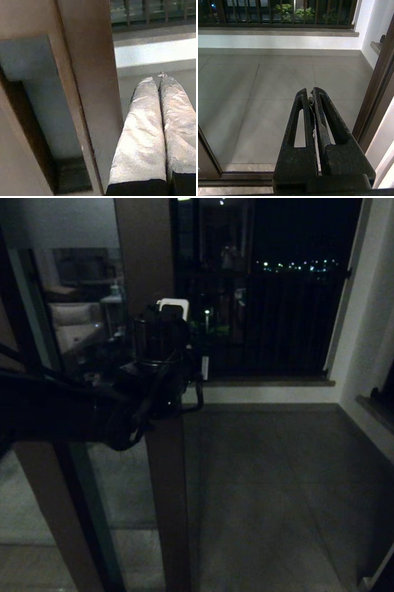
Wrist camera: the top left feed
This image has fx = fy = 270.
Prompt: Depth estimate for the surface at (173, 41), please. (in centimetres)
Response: 188 centimetres

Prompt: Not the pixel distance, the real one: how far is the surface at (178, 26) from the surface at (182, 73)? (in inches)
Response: 15 inches

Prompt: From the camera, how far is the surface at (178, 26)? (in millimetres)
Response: 1991 millimetres

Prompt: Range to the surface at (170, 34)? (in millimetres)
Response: 1923 millimetres

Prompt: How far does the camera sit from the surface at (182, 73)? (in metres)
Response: 1.87 metres

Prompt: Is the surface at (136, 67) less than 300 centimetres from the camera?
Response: yep

